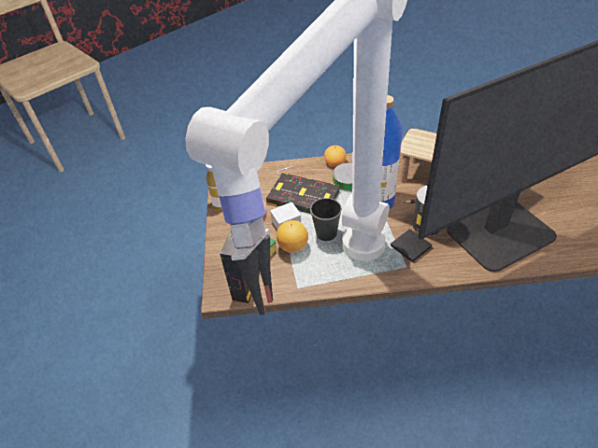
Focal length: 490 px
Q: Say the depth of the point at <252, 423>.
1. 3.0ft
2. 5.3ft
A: 2
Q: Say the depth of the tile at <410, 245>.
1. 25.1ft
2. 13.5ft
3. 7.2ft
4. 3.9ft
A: 4
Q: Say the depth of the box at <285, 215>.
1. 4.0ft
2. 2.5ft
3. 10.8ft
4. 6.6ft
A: 1
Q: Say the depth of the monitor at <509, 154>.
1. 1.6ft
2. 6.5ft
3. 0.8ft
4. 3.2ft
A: 4
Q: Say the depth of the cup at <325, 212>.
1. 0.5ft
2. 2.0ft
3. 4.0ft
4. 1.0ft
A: 3
